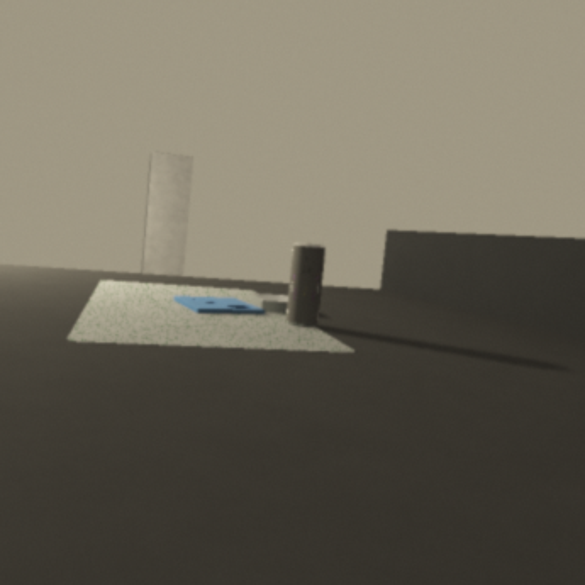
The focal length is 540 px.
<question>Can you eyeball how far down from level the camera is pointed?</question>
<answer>6 degrees</answer>
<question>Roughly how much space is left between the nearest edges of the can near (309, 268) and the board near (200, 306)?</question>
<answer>0.065 meters</answer>
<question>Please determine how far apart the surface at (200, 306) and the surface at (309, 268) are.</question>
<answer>0.205 meters</answer>
